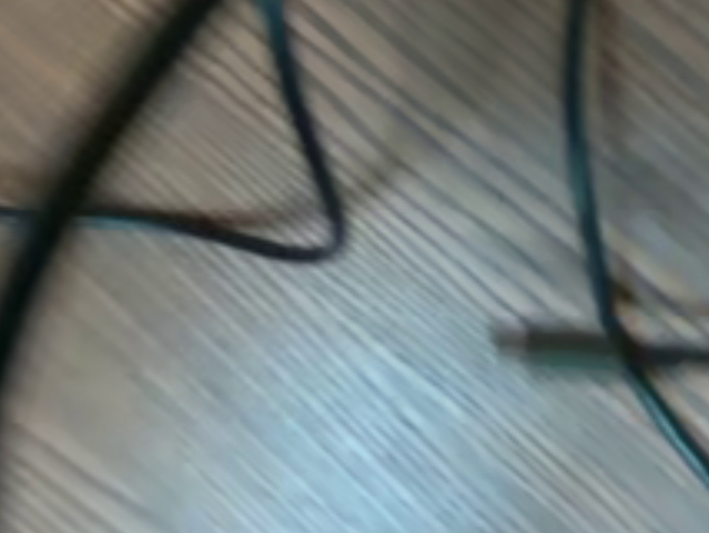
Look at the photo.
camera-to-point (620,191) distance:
25.1 centimeters
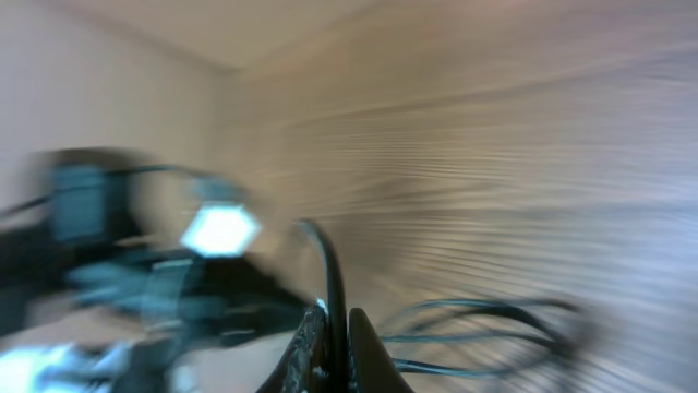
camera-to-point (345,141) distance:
53.9 centimeters
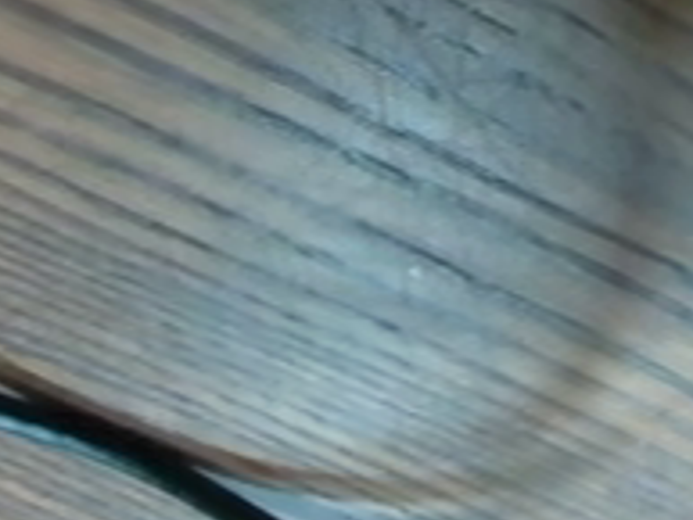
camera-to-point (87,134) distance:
14.3 centimeters
